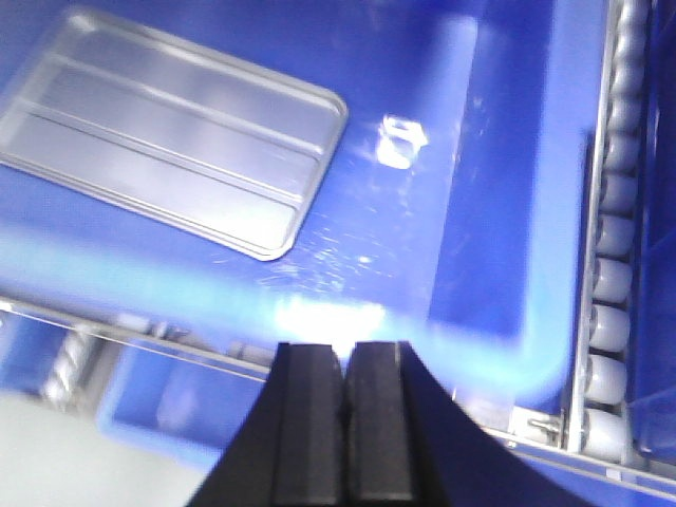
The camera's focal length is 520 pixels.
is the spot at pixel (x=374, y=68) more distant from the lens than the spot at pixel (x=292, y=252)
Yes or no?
Yes

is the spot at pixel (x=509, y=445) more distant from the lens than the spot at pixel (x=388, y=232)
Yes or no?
No

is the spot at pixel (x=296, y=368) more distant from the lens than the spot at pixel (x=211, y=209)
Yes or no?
No

